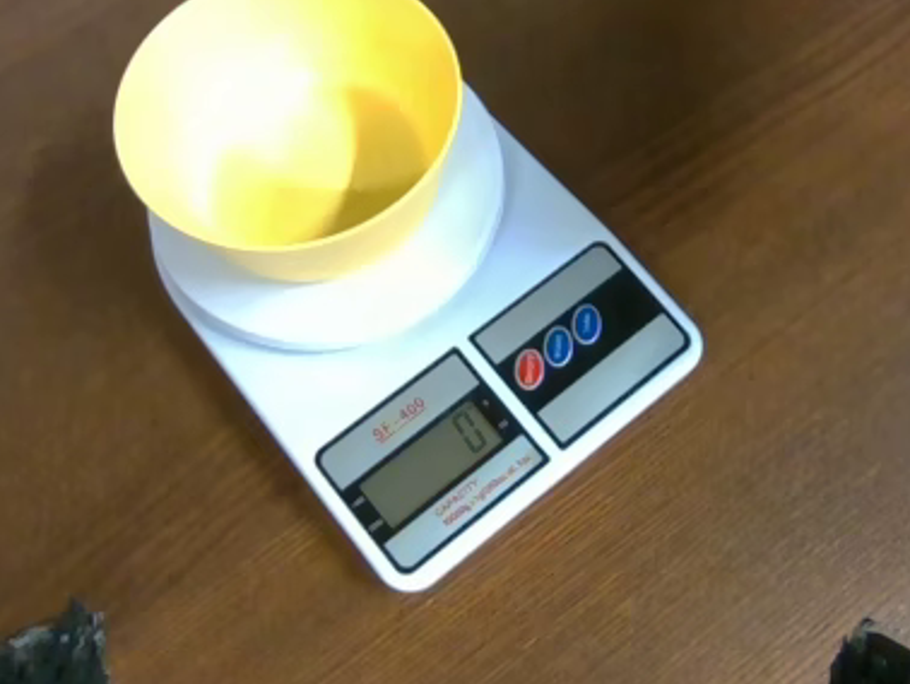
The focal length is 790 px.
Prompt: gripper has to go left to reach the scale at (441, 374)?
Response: yep

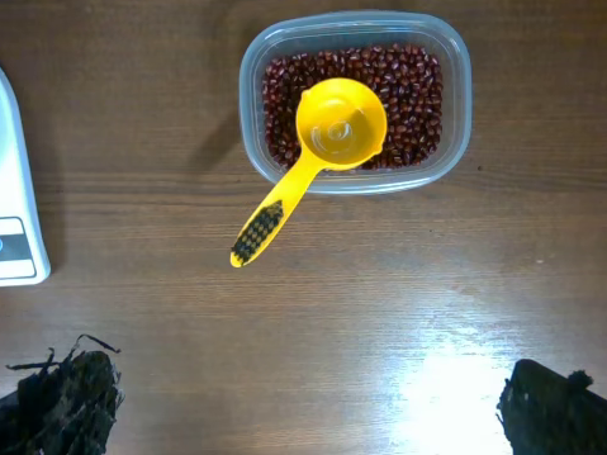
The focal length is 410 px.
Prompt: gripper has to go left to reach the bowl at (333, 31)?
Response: nope

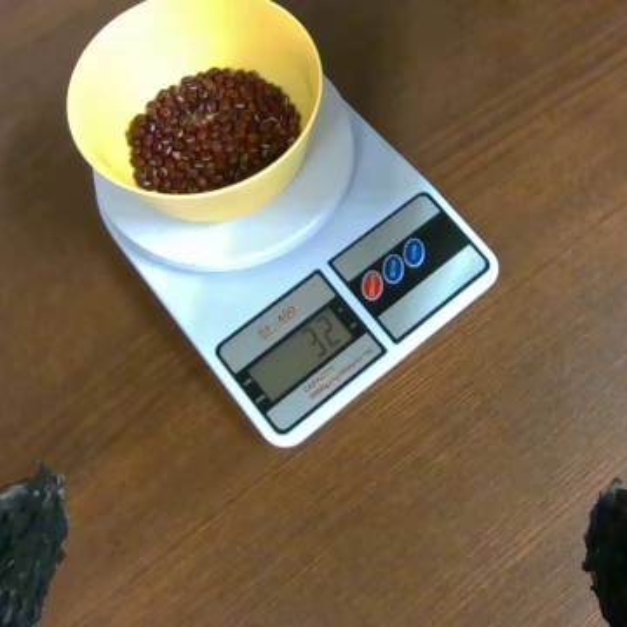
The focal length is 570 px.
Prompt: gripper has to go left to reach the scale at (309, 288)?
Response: yep

